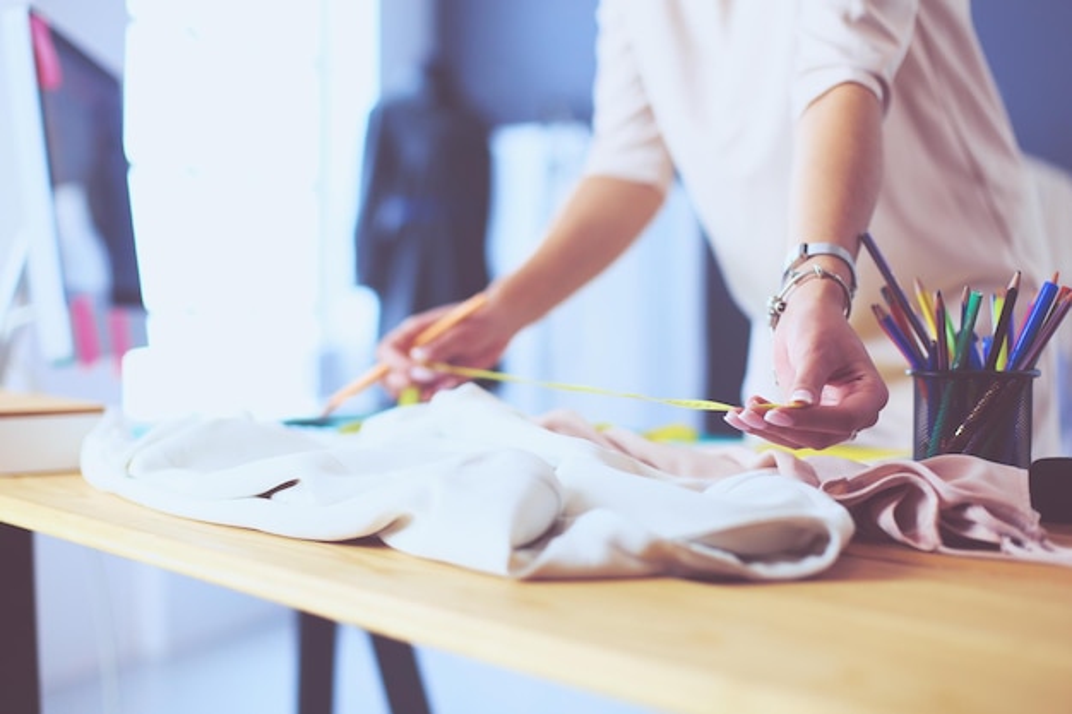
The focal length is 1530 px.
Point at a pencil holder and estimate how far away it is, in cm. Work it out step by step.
Pixel: (973, 415)
Edge pixels: (915, 410), (1030, 420)
Span in pixels = sqrt((1030 - 915)^2 + (420 - 410)^2) = 115 px
True span ≈ 8.0 cm
Distance = focal length * true span / span in pixels = 1530 * 8.0 / 115 = 106.4 cm
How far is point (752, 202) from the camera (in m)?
1.465
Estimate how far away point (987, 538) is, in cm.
93.2
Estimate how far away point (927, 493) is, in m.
0.950
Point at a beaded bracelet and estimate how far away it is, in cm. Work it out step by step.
Pixel: (797, 283)
Edge pixels: (768, 302), (845, 283)
Span in pixels = sqrt((845 - 768)^2 + (302 - 283)^2) = 79 px
True span ≈ 5.7 cm
Distance = focal length * true span / span in pixels = 1530 * 5.7 / 79 = 110.4 cm
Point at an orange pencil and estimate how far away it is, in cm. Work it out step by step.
Pixel: (416, 343)
Edge pixels: (321, 413), (485, 295)
Span in pixels = sqrt((485 - 321)^2 + (413 - 295)^2) = 202 px
True span ≈ 19.2 cm
Distance = focal length * true span / span in pixels = 1530 * 19.2 / 202 = 145.4 cm
